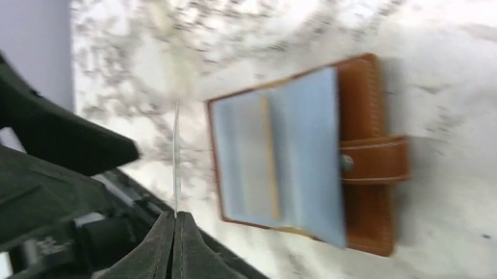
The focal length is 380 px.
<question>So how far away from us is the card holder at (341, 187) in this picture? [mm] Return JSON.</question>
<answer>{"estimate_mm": 191}</answer>
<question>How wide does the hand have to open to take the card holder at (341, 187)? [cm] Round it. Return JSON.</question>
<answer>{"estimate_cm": 10}</answer>
